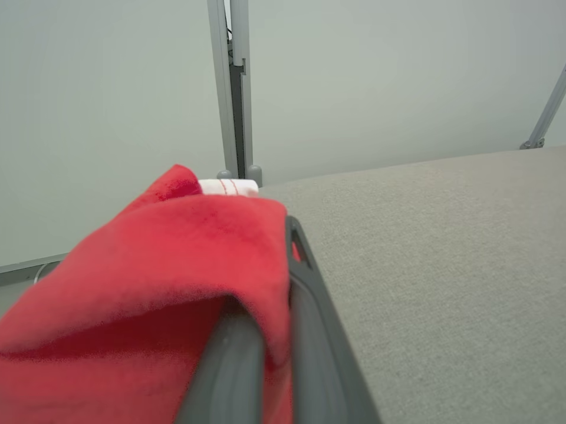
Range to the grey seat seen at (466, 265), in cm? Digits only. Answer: 31.0
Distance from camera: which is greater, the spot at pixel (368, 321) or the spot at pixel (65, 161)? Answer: spot at pixel (65, 161)
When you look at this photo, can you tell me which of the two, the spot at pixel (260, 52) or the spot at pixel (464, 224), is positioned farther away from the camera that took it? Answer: spot at pixel (260, 52)
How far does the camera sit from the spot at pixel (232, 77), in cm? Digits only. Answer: 62.0
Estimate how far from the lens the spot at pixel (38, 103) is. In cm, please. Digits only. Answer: 52.3
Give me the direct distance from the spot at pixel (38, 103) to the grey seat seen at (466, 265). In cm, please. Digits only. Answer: 74.5
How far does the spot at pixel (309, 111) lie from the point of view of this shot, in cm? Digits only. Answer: 71.9
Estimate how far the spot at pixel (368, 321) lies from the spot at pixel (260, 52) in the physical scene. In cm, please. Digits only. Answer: 57.3
